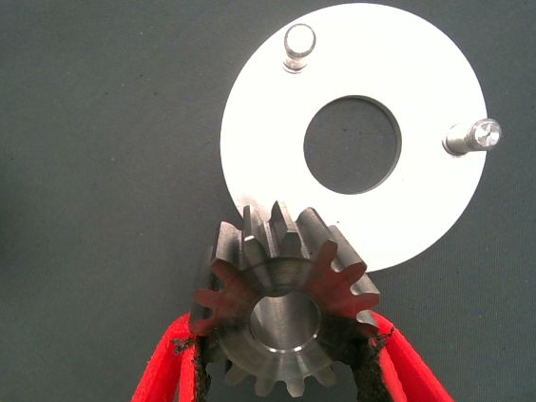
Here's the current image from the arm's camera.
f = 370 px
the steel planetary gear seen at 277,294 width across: 4.0cm.
